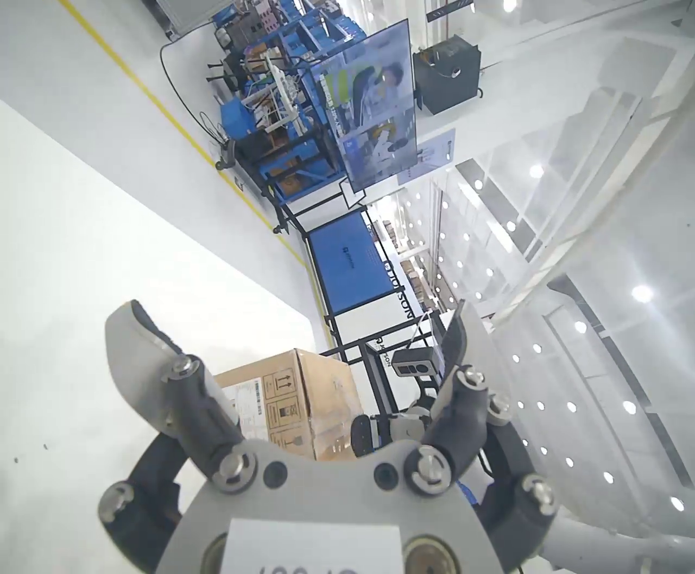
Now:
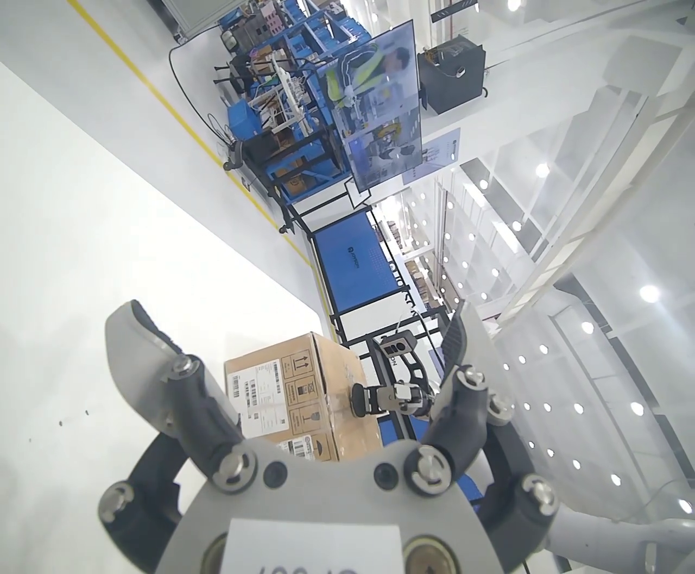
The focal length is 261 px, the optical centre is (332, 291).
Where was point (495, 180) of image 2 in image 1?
[490, 181]
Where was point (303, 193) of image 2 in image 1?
[297, 193]
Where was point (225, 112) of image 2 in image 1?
[217, 111]
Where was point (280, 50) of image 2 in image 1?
[275, 48]
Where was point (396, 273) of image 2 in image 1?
[390, 273]
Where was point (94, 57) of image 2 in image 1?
[82, 56]
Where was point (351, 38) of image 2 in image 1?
[346, 36]
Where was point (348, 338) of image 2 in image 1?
[343, 341]
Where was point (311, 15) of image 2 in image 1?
[307, 13]
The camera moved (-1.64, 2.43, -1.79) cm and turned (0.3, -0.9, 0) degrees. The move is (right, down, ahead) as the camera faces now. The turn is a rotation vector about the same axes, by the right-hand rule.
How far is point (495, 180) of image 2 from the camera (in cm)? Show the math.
Match in image 1: (490, 181)
Lens distortion: small
Without the rotation = (490, 181) rotated by (-0.3, 0.9, 0) degrees = (495, 182)
Shift in y = 182 − 180 = 2 px, too small to triangulate
Estimated depth ≈ 451.0 cm
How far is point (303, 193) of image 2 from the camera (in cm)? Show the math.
Match in image 1: (297, 193)
Lens distortion: small
Without the rotation = (297, 193) rotated by (-0.3, 0.9, 0) degrees = (301, 195)
Shift in x = 301 − 303 = -2 px, too small to triangulate
Estimated depth ≈ 358.9 cm
